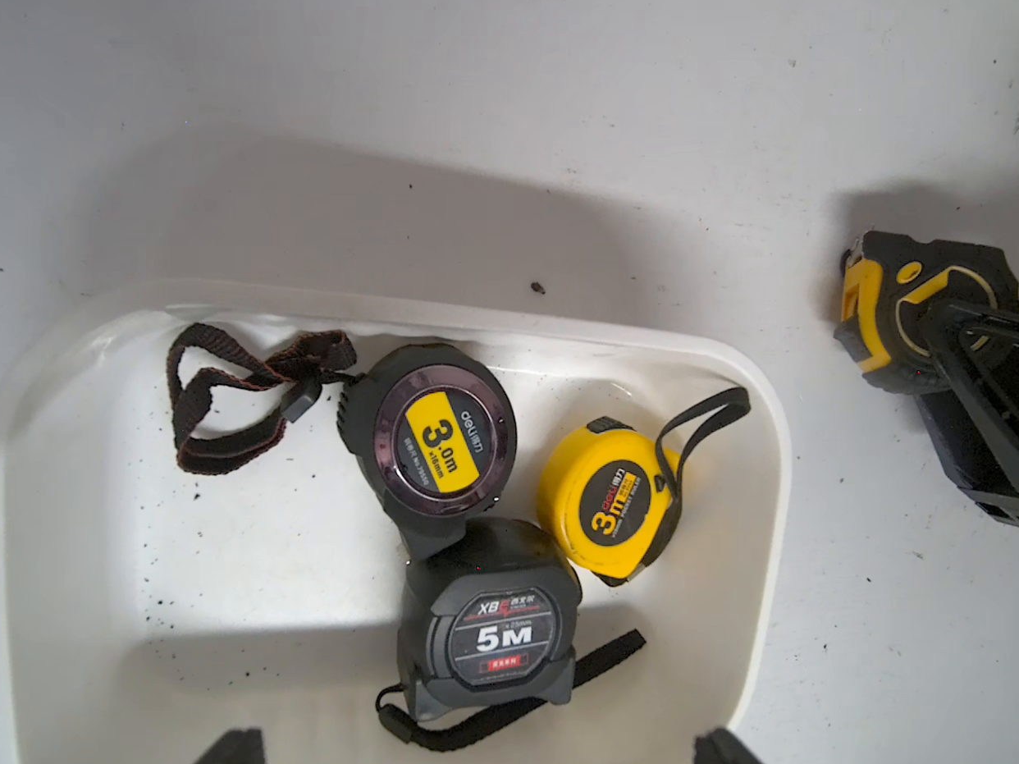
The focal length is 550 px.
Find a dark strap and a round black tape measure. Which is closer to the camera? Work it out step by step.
Dark strap: at (490, 718), depth ≈ 22.3 cm
Round black tape measure: at (424, 414), depth ≈ 18.6 cm
Compare the depths: 18.6 < 22.3
Closer: round black tape measure
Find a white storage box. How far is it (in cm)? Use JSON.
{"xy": [194, 605], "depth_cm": 21.1}
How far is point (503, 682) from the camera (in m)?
0.21
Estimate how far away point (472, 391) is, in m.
0.19
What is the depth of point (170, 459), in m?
0.20
